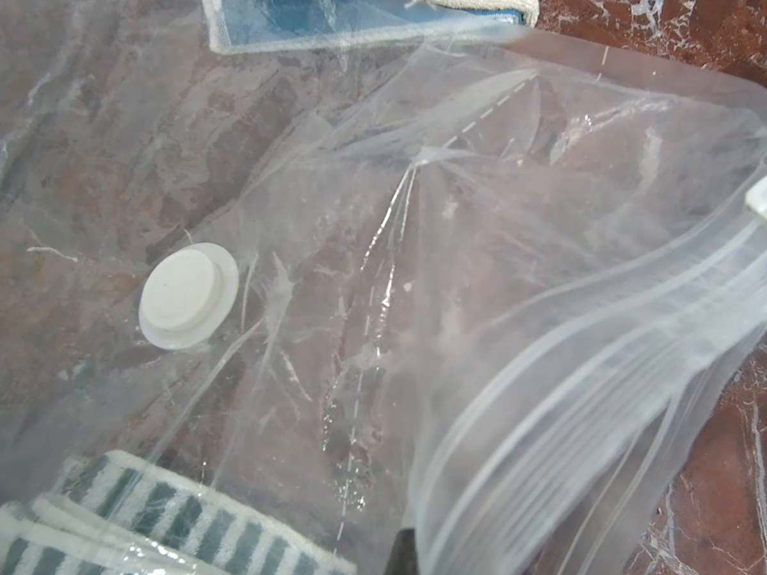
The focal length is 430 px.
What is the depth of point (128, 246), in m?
0.24
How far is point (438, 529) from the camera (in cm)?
19.4
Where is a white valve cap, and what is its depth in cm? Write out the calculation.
Location: (189, 291)
Opposite edges: (152, 270), (223, 321)
Apparent size = √((223 - 152)² + (321 - 270)²) = 87 px
Actual size ≈ 4.4 cm
Distance from the camera = focal length · actual size / apparent size = 430 · 4.4 / 87 = 21.7 cm
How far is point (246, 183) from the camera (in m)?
0.24
